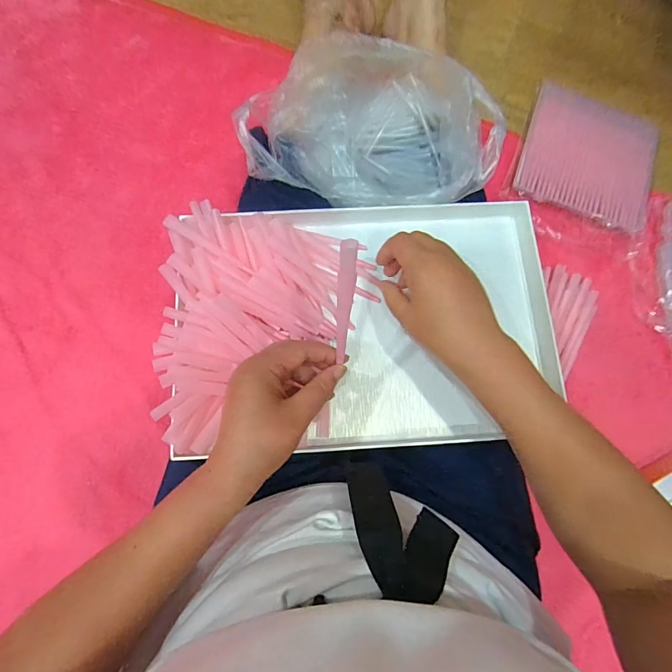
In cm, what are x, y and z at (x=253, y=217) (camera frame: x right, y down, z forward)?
(-8.5, -12.1, 41.0)

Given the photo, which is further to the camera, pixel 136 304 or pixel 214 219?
pixel 136 304

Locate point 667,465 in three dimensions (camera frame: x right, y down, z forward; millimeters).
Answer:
(467, 182, 563)

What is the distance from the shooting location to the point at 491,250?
45.3 centimetres

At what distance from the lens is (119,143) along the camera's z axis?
584 millimetres

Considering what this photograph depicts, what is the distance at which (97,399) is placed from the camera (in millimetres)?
554

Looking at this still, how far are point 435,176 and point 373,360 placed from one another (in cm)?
24.2

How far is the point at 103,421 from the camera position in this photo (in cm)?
55.1

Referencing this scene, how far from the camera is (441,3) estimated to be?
1.779ft

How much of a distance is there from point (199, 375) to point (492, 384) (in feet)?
0.865

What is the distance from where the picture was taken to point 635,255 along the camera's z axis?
62.0 centimetres

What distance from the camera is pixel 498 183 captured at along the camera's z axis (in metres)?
0.594

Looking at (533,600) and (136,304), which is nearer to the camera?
(533,600)

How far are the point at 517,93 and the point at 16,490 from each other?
3.082ft

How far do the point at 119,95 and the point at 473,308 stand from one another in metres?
0.601

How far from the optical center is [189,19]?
613mm

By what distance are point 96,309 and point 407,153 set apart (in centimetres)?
47.7

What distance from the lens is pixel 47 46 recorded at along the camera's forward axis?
23.23 inches

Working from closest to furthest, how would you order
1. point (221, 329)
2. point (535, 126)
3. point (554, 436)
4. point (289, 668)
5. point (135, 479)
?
point (289, 668)
point (554, 436)
point (221, 329)
point (135, 479)
point (535, 126)

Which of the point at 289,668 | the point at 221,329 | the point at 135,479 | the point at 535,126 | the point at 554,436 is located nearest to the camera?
the point at 289,668

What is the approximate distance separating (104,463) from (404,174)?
0.550 metres

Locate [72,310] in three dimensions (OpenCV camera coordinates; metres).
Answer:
(-0.371, -0.036, 0.563)

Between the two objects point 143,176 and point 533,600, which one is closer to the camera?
point 533,600
